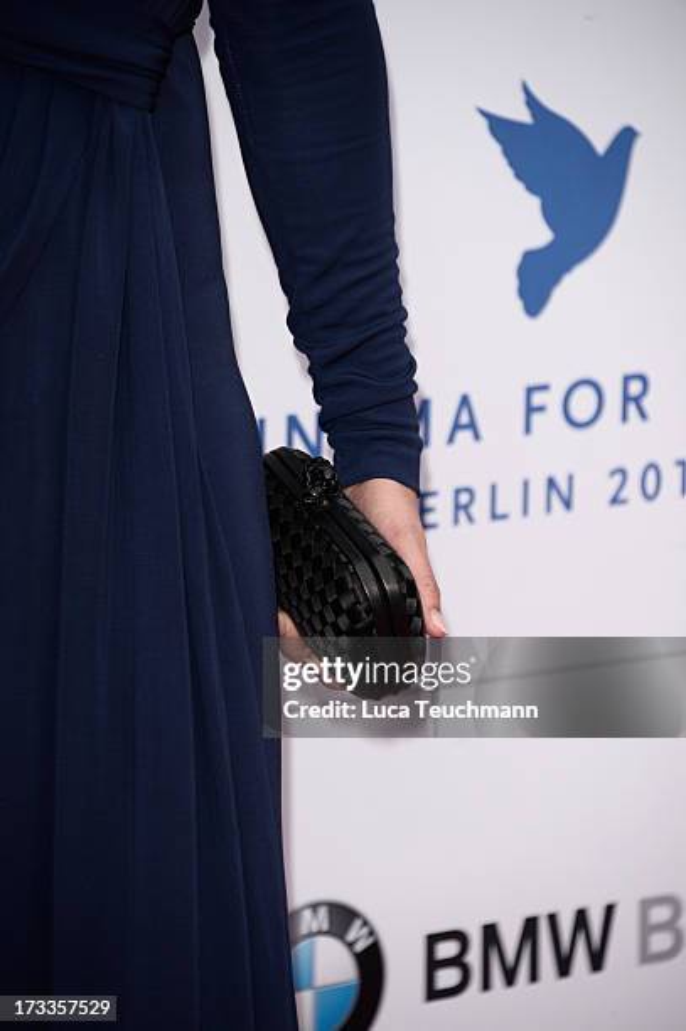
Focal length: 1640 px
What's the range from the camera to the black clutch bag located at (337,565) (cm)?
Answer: 105.9 cm
